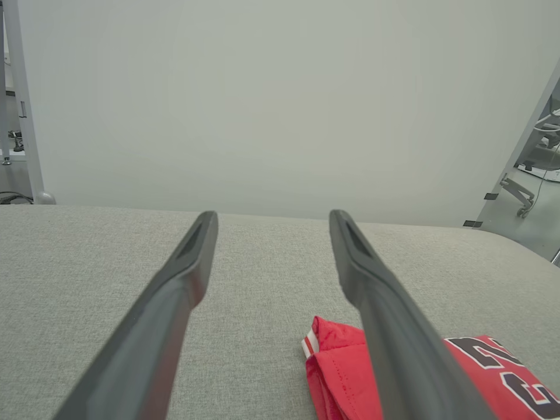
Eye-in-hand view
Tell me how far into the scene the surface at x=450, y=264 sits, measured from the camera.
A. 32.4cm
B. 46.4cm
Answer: B. 46.4cm
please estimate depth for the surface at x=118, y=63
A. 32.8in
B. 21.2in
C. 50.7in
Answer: B. 21.2in
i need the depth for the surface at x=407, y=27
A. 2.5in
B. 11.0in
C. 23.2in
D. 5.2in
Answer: C. 23.2in
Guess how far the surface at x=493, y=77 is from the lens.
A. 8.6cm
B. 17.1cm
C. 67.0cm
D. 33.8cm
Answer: C. 67.0cm
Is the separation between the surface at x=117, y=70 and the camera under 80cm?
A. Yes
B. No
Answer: A. Yes
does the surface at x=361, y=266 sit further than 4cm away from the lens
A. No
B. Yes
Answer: B. Yes
